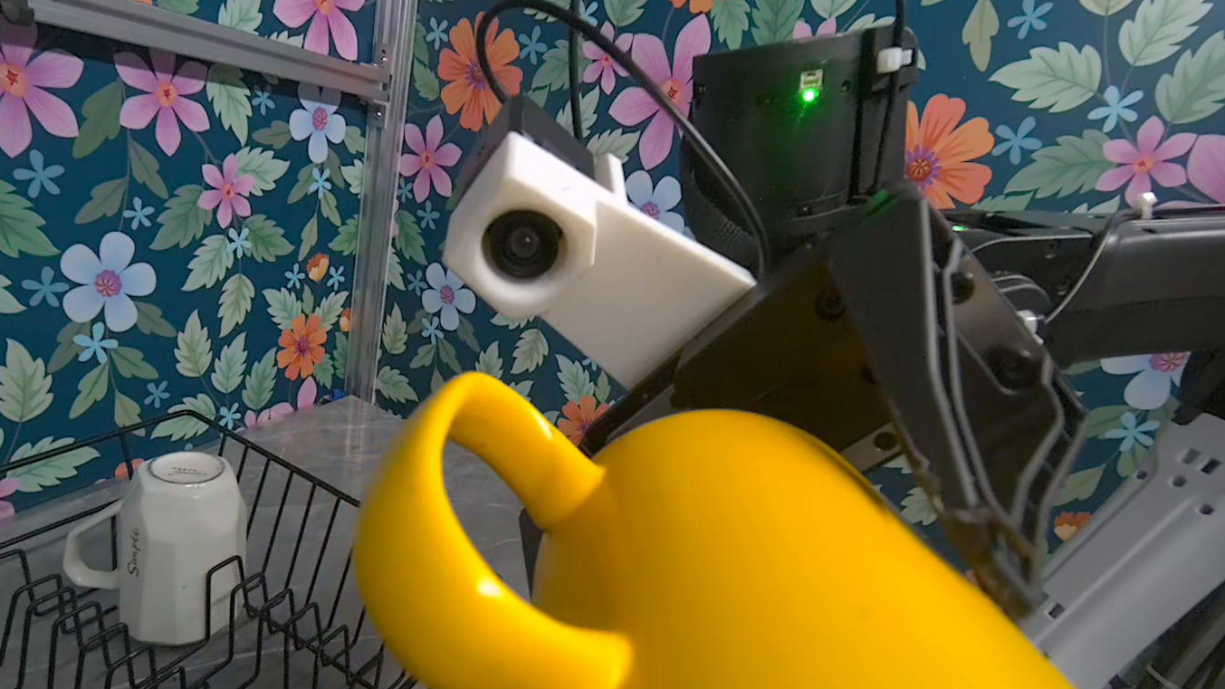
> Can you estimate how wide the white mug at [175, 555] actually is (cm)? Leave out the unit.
11.0
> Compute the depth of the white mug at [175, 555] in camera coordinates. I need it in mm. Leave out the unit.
402
